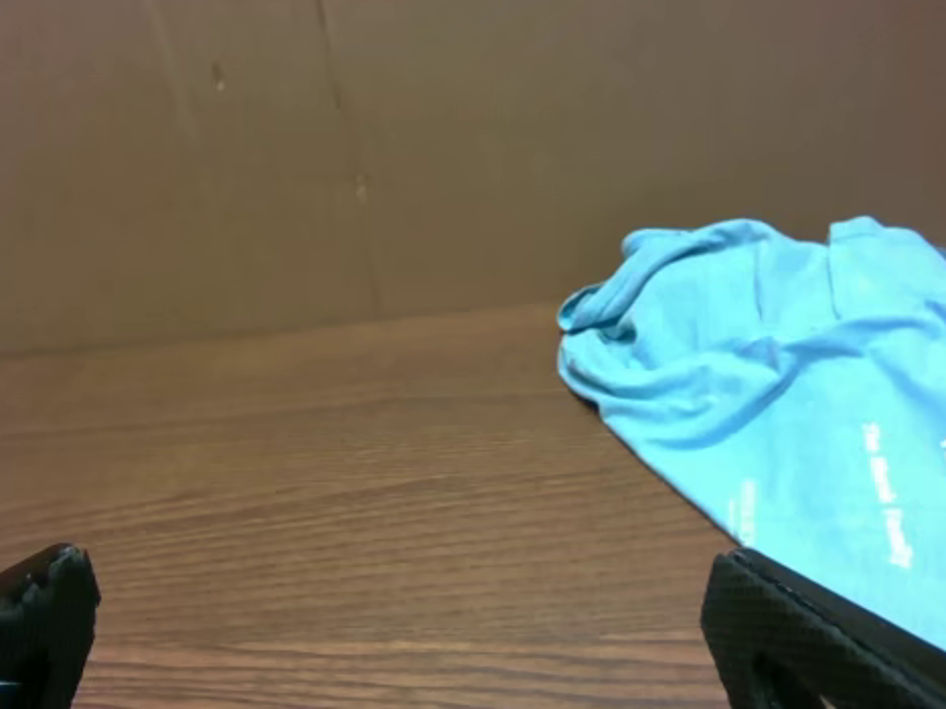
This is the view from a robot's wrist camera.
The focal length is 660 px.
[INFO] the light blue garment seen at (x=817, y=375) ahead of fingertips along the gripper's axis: 26 cm.
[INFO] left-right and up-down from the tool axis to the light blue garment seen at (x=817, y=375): Right 23 cm, down 10 cm.
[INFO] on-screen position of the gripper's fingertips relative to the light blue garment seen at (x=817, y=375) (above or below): Below.
